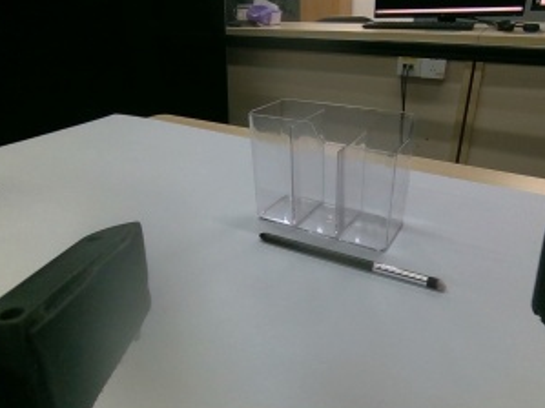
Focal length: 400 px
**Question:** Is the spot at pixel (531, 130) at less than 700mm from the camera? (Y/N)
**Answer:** N.

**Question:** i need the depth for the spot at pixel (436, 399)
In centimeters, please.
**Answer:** 19.5cm.

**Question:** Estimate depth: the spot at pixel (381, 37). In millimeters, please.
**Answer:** 1143mm.

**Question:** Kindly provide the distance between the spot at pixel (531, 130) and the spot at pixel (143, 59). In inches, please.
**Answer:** 52.5in.

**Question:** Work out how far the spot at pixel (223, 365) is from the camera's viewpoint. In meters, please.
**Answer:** 0.227m.

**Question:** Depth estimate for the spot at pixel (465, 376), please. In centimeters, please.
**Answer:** 20.7cm.

